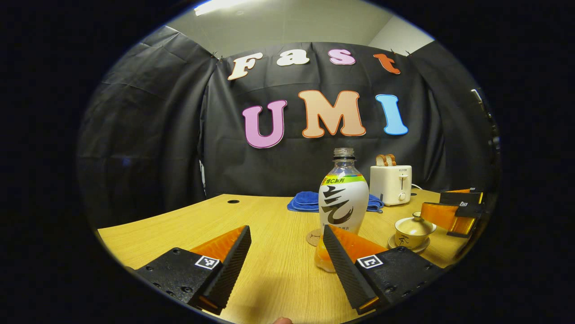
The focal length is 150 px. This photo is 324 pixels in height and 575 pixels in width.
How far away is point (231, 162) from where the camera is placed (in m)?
0.754

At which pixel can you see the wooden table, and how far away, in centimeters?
(188, 224), 30.2 centimeters

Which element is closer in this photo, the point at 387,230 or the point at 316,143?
the point at 387,230

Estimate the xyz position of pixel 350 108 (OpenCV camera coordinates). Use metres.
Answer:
(0.353, -0.348, 0.683)

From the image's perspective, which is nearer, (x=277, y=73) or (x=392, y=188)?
(x=392, y=188)

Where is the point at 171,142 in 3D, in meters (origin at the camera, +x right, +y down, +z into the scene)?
(-0.624, -0.135, 0.585)

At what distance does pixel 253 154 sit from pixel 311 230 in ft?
1.846

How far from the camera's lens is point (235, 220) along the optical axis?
0.371 meters

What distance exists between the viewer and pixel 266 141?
2.472ft

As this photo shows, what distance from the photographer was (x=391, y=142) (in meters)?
0.658

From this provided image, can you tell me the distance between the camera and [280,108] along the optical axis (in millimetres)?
741

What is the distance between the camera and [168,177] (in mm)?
567

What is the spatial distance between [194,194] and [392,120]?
1242 mm

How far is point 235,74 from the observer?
79.4cm

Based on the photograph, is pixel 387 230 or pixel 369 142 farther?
pixel 369 142

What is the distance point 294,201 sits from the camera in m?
0.513

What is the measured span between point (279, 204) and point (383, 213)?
15.36 inches

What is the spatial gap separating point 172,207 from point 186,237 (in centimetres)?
50.2
